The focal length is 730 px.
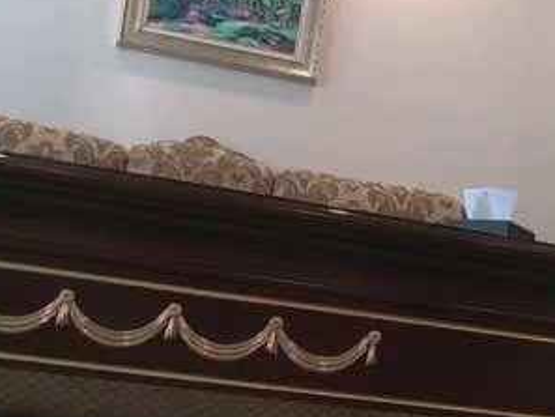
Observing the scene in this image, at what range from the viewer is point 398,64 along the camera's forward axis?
3.179 meters

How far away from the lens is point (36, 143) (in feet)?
8.493

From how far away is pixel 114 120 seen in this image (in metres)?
2.956

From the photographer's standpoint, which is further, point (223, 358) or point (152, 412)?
point (152, 412)

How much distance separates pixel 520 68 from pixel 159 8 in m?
1.564

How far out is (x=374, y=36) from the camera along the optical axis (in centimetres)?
317.9

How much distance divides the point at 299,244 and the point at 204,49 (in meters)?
2.384

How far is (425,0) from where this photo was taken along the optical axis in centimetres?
323.7

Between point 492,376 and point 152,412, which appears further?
point 152,412

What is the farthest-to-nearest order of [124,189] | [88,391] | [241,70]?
[241,70] → [88,391] → [124,189]

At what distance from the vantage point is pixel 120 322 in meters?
0.759

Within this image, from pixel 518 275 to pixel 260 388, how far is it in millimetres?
317

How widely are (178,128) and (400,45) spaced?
3.317 ft

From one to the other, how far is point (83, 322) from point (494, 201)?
782 millimetres

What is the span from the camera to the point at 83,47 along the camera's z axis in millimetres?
2974

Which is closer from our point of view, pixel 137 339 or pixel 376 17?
pixel 137 339

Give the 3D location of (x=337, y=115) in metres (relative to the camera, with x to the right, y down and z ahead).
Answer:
(0.251, -0.382, 3.107)

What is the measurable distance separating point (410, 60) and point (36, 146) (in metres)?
1.580

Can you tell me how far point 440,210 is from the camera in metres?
2.771

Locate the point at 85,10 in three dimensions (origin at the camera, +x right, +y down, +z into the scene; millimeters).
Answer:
(-754, -770, 2996)

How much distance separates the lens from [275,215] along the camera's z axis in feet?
2.518

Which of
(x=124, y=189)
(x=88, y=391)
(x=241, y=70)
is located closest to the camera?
(x=124, y=189)

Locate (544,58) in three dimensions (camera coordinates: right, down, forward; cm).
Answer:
(118.6, -65.8, 329.4)
